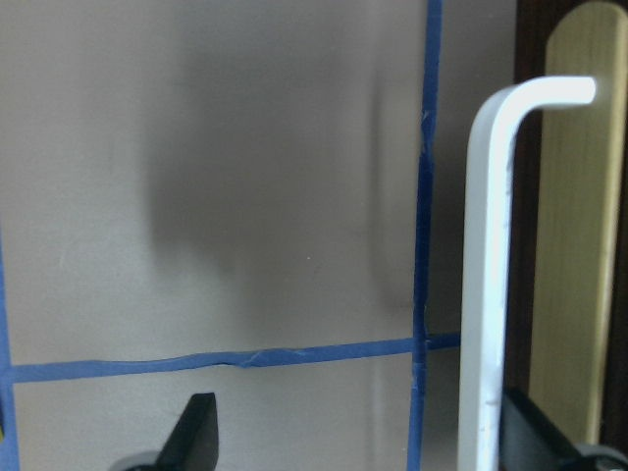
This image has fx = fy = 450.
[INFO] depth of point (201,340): 26.6 centimetres.
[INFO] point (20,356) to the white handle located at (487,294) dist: 23.8 centimetres.
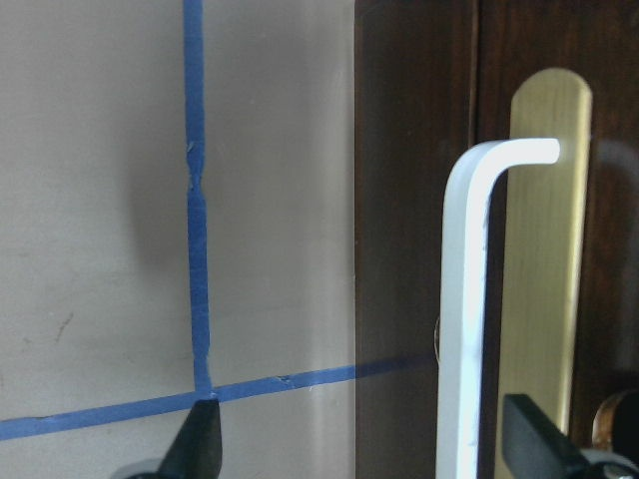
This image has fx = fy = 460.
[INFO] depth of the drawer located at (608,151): 12.8 centimetres.
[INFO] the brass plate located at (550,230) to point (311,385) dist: 20.1 centimetres.
